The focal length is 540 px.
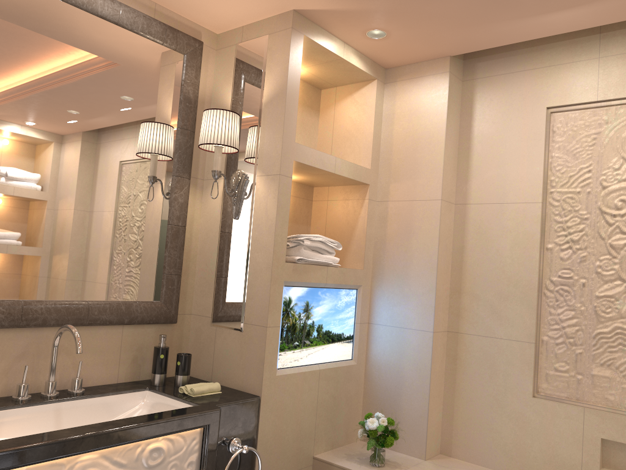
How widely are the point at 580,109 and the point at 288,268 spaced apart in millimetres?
1493

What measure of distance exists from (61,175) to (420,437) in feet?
6.42

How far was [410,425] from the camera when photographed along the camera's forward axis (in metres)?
2.62

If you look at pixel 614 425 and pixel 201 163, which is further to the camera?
pixel 201 163

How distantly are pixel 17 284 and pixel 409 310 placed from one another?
1.72 meters

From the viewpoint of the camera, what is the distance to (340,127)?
2983mm

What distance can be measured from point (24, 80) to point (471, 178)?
200 centimetres

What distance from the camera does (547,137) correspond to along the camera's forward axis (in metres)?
2.51

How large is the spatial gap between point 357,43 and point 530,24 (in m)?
0.78

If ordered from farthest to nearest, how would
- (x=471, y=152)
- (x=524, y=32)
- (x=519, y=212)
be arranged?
(x=471, y=152)
(x=519, y=212)
(x=524, y=32)

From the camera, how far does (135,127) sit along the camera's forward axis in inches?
90.0

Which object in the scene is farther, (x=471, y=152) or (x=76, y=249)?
(x=471, y=152)

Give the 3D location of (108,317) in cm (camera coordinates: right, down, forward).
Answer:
(-82, 33, 218)

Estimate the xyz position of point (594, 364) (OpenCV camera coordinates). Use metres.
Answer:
(1.20, 0.55, 2.31)

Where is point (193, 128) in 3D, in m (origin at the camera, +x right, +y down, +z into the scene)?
(-0.55, -0.49, 2.50)

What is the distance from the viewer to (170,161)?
2425 millimetres

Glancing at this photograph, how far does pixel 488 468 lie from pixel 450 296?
2.66 ft

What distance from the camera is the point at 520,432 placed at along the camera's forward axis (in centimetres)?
244

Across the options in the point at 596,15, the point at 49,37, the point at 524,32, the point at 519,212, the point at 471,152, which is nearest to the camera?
the point at 49,37

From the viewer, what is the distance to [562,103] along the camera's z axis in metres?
2.47

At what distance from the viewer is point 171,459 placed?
73.1 inches

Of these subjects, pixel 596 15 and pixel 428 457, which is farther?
pixel 428 457

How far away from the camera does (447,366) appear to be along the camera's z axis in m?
2.69
